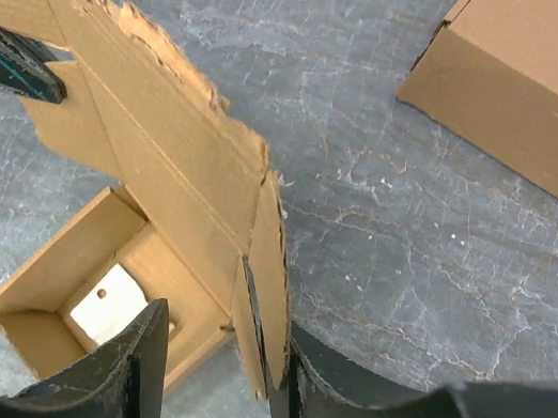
Prompt: Does reaching the cardboard near column 485, row 79 mean moving the hand left or right?
Response: Right

Prompt: How much approach distance remains between the fingertips and the cardboard near column 485, row 79?
Response: Approx. 16.0 cm

